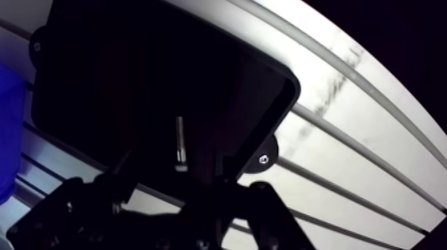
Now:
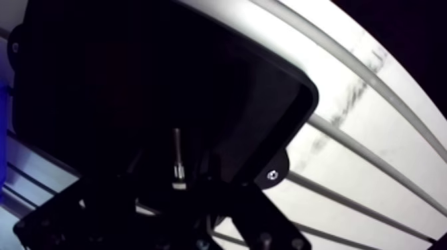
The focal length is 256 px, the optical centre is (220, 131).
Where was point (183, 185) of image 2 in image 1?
[185, 168]
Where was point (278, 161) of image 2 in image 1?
[268, 146]
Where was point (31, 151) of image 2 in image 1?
[46, 142]
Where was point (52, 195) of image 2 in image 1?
[61, 184]
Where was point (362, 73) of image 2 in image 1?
[342, 68]
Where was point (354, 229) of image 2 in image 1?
[344, 215]
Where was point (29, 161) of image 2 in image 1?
[43, 151]
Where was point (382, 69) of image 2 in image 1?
[360, 64]
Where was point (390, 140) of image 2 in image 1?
[372, 129]
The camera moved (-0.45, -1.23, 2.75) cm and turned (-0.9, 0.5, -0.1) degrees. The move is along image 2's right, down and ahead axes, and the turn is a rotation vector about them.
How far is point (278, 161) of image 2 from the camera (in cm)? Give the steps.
In image 1: (268, 146)
Lens distortion: small
With the camera's turn undone = (268, 146) rotated by (0.9, -0.5, 0.1) degrees = (266, 142)
Shift in y = 142 - 161 = -19 px
Pixels from centre = 142 - 131 = 11 px
Depth = (focal length * move down - pixels from centre * move ahead) / shift = (256 * (-1.23) - 11 * 2.75) / (-19) = (-314.88 - 30.25) / (-19) = -345.13 / (-19) = 18.2 cm
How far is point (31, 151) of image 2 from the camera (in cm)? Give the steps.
In image 1: (46, 142)
Lens distortion: too large to triangulate
Estimated depth ≈ 20.2 cm
